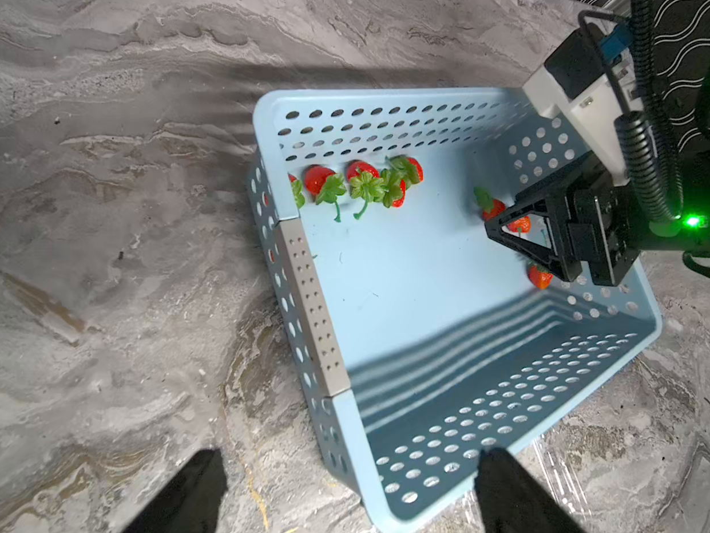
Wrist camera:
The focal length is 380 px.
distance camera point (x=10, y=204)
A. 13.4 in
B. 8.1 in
B

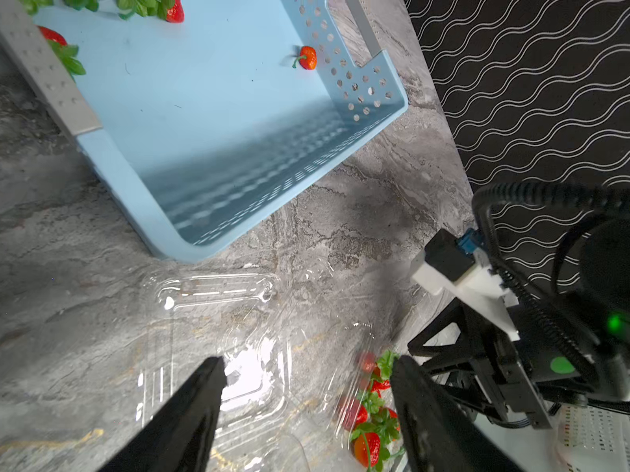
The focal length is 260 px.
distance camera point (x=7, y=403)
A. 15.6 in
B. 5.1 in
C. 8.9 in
B

